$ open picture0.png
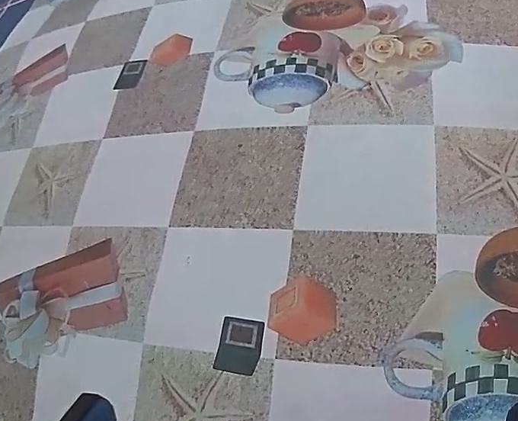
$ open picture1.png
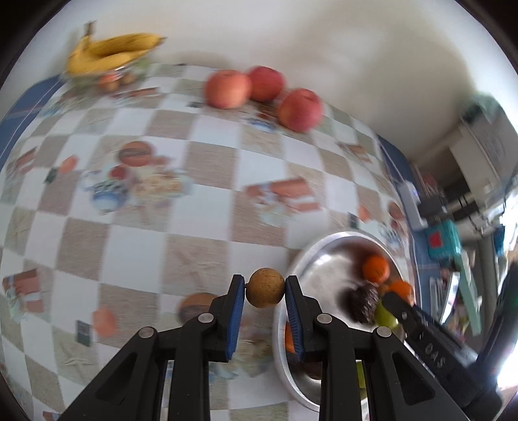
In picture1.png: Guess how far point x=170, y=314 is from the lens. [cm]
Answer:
Approx. 16.4 cm.
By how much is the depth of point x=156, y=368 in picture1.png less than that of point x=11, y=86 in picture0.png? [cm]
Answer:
31.4 cm.
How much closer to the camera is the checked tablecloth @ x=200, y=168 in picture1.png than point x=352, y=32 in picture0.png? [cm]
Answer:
4.9 cm.
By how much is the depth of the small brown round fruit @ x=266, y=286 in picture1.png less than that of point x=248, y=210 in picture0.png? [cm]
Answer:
12.4 cm.
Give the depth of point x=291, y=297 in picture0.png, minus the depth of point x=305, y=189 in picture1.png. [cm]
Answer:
-5.9 cm.
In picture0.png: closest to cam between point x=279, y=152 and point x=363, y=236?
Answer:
Point x=363, y=236.
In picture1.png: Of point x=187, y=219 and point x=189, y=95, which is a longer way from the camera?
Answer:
Point x=189, y=95.
